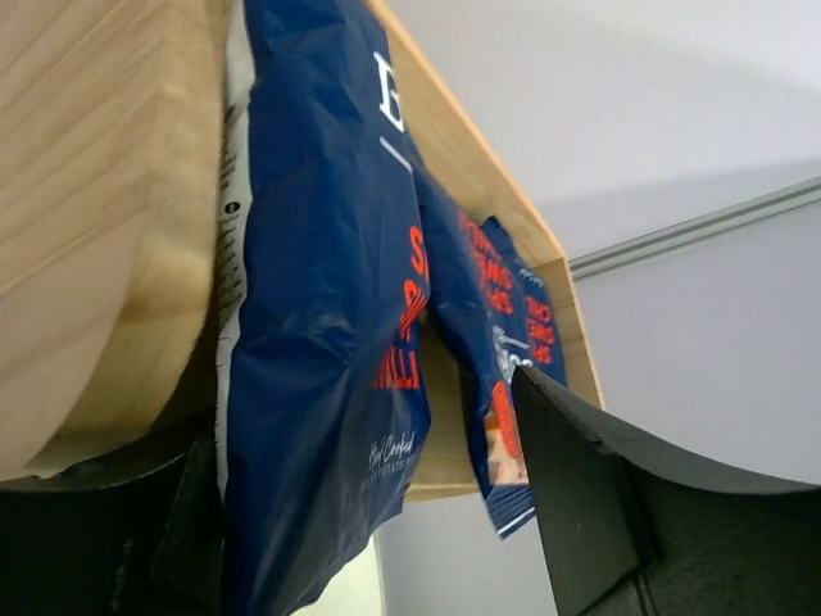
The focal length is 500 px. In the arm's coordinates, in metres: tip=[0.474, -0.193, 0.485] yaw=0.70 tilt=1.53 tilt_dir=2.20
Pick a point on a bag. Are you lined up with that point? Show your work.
Bag: pixel (321, 334)
Going straight down, the gripper lands at: (406, 377)
Gap right in the picture ≈ -0.055 m
Gap up in the picture ≈ -0.022 m (measured parallel to the ground, though from here the point appears above the landing spot)
Picture right, in the arm's axes = (cos(yaw), sin(yaw)) = (cos(0.70), sin(0.70)) = (0.765, 0.644)
Picture up, in the arm's axes = (-sin(yaw), cos(yaw)) = (-0.644, 0.765)
Move = gap right × picture right + gap up × picture up = -0.055 × (0.765, 0.644) + (-0.022) × (-0.644, 0.765) = (-0.028, -0.052) m
Target = tip + move = (0.474, -0.193) + (-0.028, -0.052) = (0.446, -0.245) m
Length of the move = √((-0.028)² + (-0.052)²) = 0.059 m
Lined up (within 0.02 m)? 0.059 ≥ 0.02, so no
